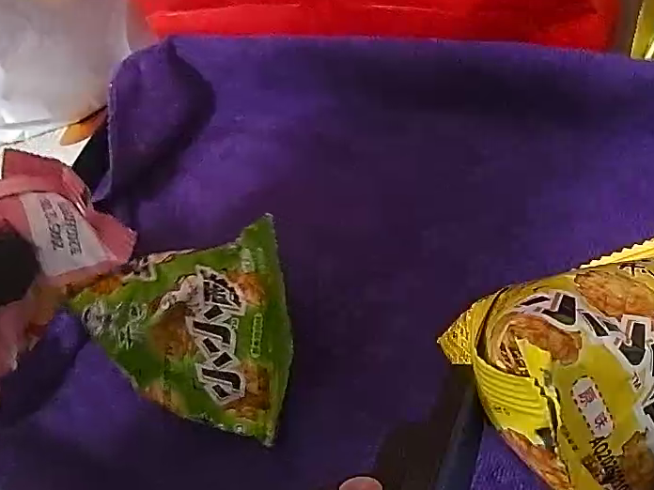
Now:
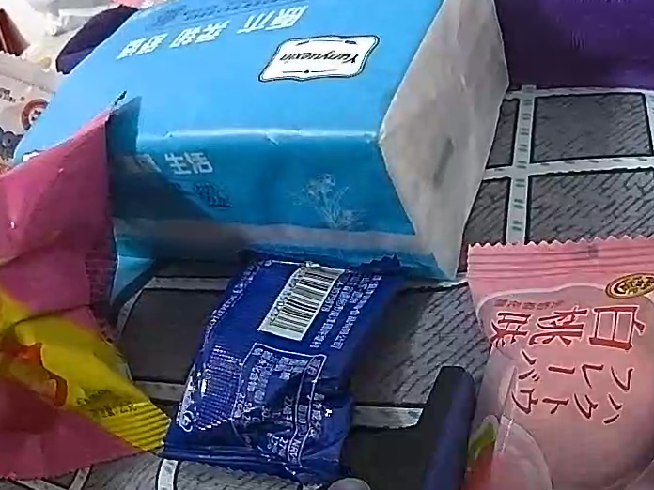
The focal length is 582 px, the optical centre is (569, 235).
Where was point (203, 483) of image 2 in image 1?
out of view
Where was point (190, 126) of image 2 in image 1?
out of view
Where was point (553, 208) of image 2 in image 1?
out of view
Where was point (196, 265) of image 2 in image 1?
out of view
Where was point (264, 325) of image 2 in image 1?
out of view
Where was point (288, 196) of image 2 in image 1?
out of view
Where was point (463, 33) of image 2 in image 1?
out of view
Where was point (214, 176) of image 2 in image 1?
out of view
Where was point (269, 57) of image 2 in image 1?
out of view
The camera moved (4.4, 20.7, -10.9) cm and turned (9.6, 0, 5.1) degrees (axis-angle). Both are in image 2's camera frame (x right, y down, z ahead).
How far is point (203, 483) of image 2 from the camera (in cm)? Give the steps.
Same point in image 1: out of view, so can't triangulate
Depth by eye ≈ 11.0 cm
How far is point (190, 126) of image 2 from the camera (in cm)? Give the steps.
Same point in image 1: out of view, so can't triangulate
Depth by eye ≈ 11.3 cm
